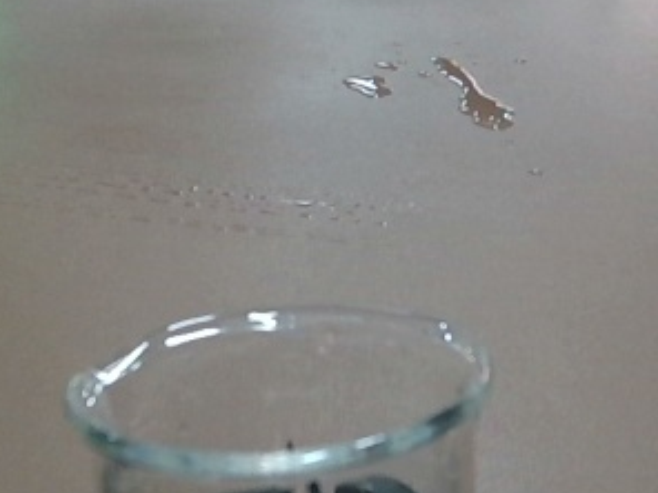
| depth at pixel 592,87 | 515 millimeters |
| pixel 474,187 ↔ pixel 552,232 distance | 51 millimeters |
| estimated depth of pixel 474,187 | 385 millimeters |
